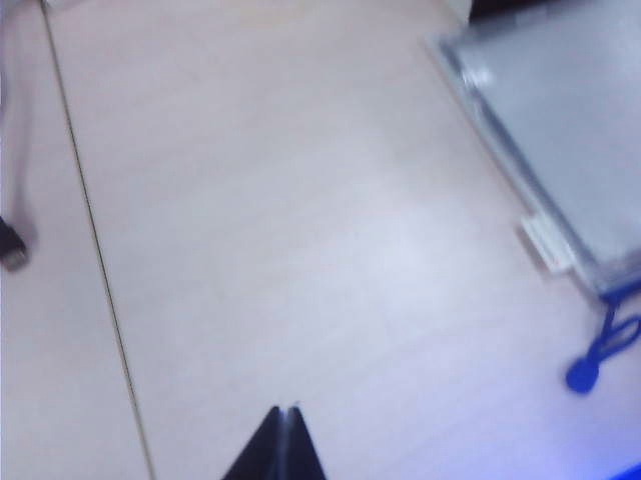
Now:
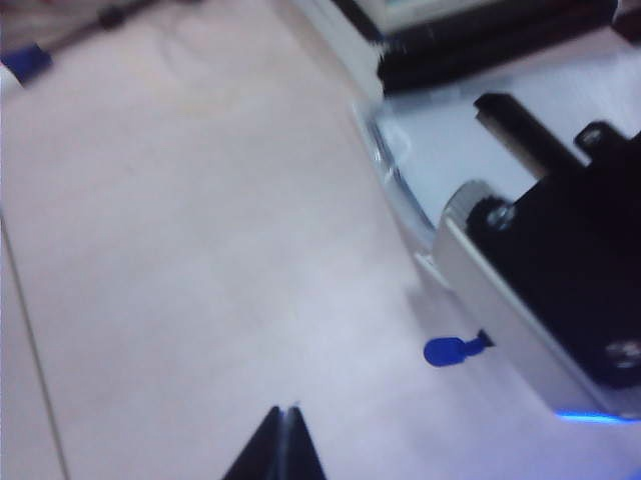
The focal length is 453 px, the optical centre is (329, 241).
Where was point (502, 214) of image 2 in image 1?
moved
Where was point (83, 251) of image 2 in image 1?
[146, 155]
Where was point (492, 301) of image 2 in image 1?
moved
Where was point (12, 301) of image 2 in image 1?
[78, 198]
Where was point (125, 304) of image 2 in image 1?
[186, 211]
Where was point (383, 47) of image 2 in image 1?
out of view
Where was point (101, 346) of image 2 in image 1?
[162, 249]
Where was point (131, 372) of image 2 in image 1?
[191, 277]
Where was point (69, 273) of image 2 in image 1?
[133, 176]
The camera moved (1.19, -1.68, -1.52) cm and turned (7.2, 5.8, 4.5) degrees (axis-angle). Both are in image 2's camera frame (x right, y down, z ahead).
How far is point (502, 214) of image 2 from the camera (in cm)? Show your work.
Match in image 1: it moved, so can't triangulate
Depth by eye ≈ 13.3 cm
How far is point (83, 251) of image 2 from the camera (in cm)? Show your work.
Match in image 1: (146, 155)
Lens distortion: small
Without the rotation = (146, 155) rotated by (-7.2, -5.8, -4.5) degrees = (89, 227)
Disparity in y = 227 - 251 = -24 px
Pixels from centre = 227 - 241 = -14 px
Depth = (focal length × move down - pixels from centre × move ahead) / disparity = (453 × (-1.68) - (-14) × (-1.52)) / (-24) = (-761.04 - 21.28) / (-24) = -782.32 / (-24) = 32.6 cm
